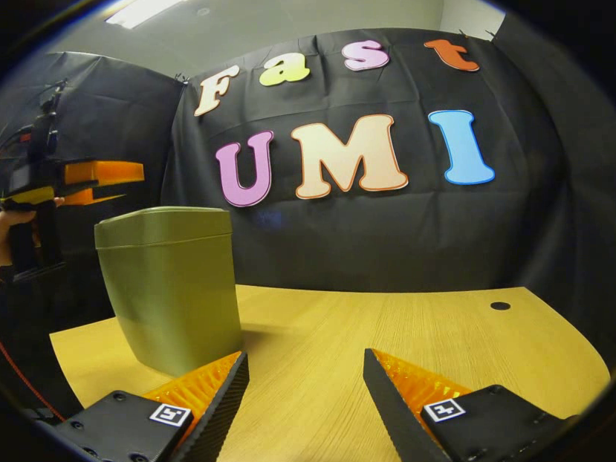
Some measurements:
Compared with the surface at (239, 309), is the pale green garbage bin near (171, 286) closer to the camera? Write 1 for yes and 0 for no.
1

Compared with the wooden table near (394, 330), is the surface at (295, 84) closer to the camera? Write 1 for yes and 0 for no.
0

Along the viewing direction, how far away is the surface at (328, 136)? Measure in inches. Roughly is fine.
30in

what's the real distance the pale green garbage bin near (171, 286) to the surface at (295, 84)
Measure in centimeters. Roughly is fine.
99cm

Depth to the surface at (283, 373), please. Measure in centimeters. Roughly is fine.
29cm

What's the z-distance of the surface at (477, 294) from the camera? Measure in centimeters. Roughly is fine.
51cm

